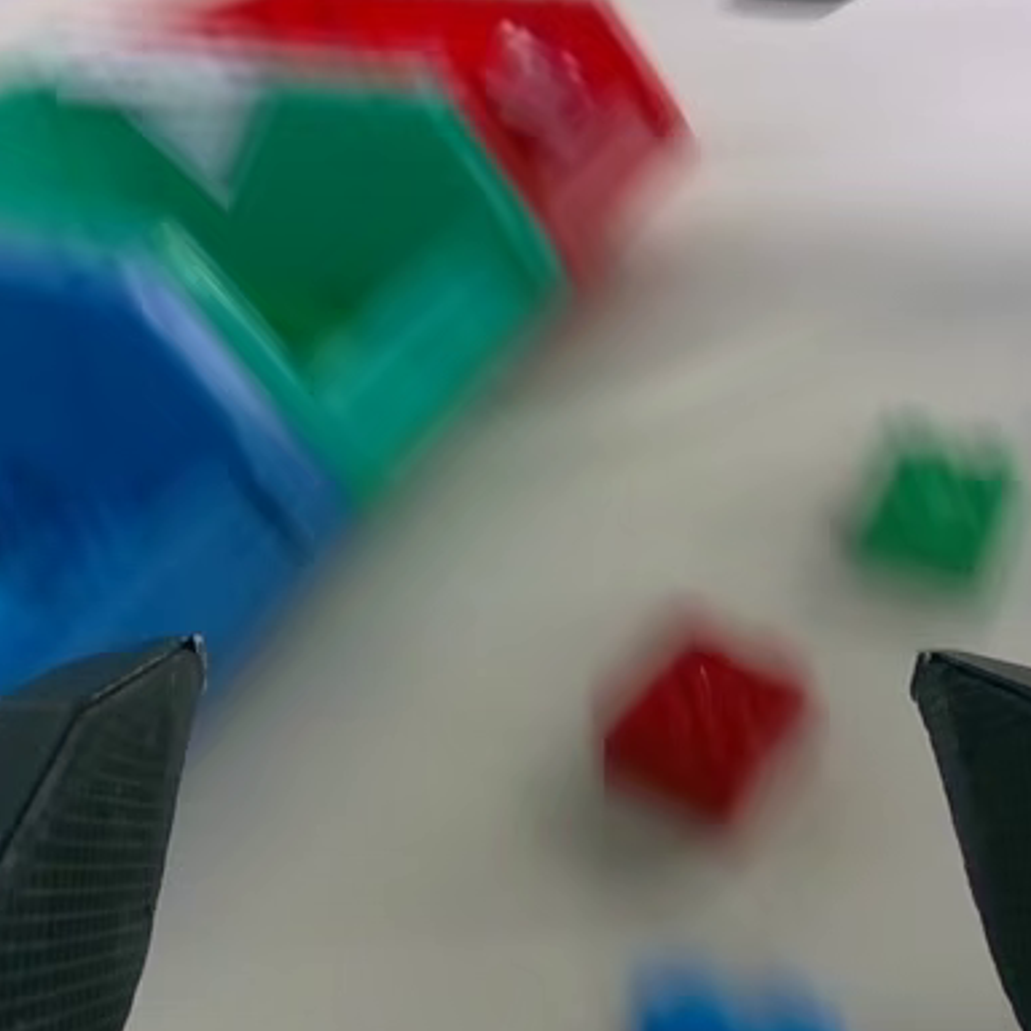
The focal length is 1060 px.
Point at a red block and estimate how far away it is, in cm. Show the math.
Position in the image: (702, 723)
Endpoints: (651, 797), (748, 665)
Size in pixels = √((748 - 651)² + (797 - 665)²) = 164 px
Physical size ≈ 3.2 cm
Distance = focal length × physical size / size in pixels = 1060 × 3.2 / 164 = 20.7 cm
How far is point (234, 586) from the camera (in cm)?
20.6
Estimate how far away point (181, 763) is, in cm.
9.5
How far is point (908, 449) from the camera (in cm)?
26.1
